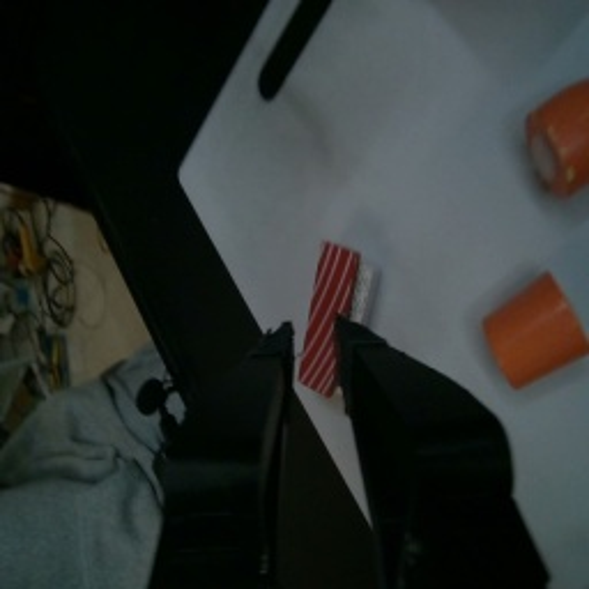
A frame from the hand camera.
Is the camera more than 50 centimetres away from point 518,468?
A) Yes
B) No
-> B)
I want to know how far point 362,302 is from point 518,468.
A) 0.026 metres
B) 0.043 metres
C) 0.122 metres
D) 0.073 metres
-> C)
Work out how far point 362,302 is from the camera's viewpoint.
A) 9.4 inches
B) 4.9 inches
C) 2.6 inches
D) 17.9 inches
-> A)
